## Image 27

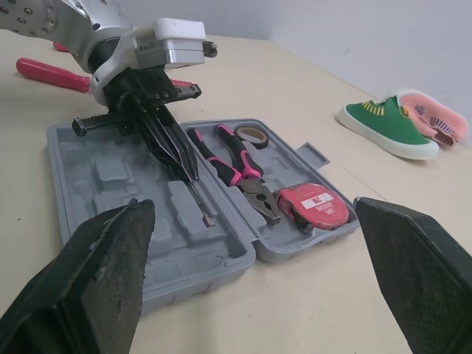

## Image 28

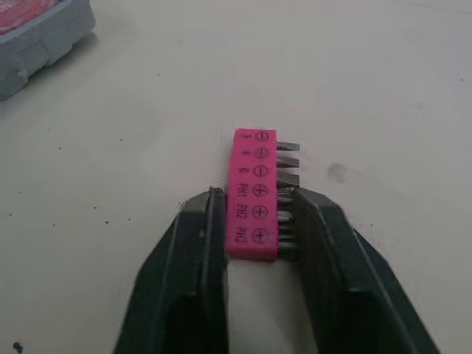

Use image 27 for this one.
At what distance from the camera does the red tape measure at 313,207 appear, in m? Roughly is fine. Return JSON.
{"result_m": 0.26}
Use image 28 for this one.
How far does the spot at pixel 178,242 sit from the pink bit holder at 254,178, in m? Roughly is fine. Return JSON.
{"result_m": 0.04}
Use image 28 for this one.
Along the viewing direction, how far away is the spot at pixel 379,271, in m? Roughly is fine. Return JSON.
{"result_m": 0.06}
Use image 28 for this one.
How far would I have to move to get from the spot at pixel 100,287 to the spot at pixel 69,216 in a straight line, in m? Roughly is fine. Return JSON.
{"result_m": 0.03}
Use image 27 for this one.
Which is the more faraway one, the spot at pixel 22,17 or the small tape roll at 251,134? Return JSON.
{"result": "small tape roll at 251,134"}
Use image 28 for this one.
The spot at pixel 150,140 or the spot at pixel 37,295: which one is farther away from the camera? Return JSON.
{"result": "spot at pixel 150,140"}
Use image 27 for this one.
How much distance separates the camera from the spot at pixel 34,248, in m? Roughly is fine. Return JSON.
{"result_m": 0.19}
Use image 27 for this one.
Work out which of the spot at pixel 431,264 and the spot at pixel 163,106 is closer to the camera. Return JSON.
{"result": "spot at pixel 431,264"}
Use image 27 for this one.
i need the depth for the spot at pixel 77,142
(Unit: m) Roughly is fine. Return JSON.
{"result_m": 0.27}
